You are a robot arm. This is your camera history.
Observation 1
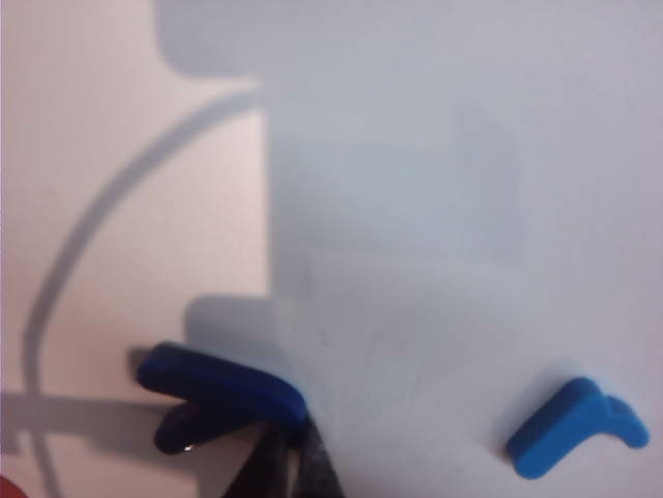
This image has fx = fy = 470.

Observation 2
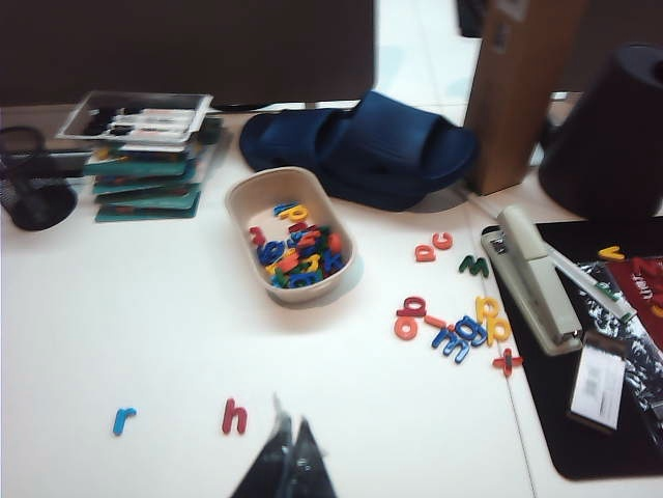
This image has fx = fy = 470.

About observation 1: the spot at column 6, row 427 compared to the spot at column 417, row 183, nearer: The spot at column 417, row 183
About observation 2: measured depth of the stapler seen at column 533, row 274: 0.47m
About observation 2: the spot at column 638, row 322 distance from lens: 0.47m
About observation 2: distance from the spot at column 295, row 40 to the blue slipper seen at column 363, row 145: 0.19m
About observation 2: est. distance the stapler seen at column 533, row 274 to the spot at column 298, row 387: 0.26m
